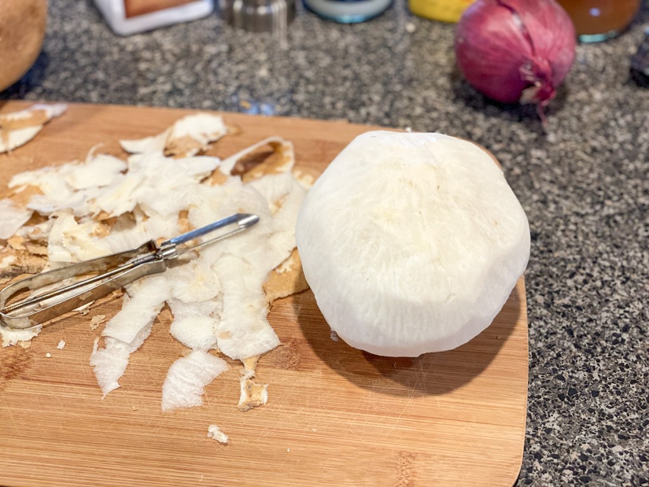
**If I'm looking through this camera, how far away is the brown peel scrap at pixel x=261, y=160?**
58.7 centimetres

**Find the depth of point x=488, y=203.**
46.1 centimetres

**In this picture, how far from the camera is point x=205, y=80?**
68.5 centimetres

